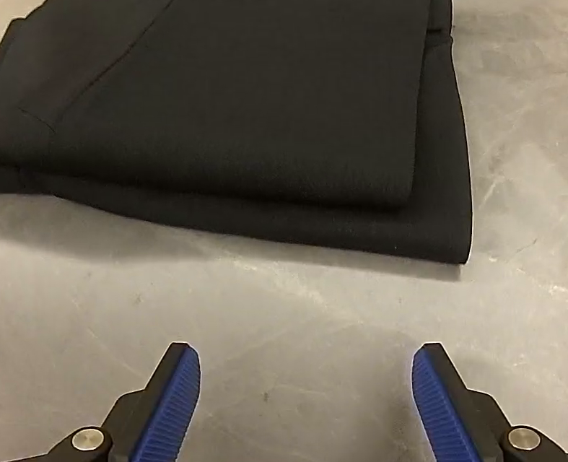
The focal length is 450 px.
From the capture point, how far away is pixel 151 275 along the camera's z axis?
5.80 inches

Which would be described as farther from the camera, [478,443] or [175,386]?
[175,386]

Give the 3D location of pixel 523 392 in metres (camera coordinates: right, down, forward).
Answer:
(0.069, 0.047, 0.110)

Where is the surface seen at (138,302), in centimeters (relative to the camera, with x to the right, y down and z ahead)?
(-4.9, 2.3, 14.2)

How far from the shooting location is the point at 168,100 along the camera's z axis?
0.162m

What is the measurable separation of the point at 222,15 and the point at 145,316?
0.468 feet

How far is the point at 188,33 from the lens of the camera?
188mm

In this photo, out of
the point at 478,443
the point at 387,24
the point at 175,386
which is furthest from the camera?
the point at 387,24

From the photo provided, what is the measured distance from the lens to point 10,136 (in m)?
0.159

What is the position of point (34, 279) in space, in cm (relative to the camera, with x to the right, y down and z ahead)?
(-9.6, 1.8, 15.2)

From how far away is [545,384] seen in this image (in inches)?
4.35

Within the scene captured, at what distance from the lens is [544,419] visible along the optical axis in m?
0.105

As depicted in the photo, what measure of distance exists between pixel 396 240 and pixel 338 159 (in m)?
0.032

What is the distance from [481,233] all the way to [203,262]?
95 mm

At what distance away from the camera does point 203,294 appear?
0.465 ft

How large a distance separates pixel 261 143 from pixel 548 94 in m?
0.140

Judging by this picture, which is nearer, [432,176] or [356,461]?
[356,461]

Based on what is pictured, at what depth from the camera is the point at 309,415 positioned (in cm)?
11.7

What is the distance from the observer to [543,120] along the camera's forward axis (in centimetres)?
16.9

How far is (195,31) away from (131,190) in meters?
0.083

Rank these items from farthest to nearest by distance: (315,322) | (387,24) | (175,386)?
(387,24), (315,322), (175,386)

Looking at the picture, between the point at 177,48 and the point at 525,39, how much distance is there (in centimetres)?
18.1
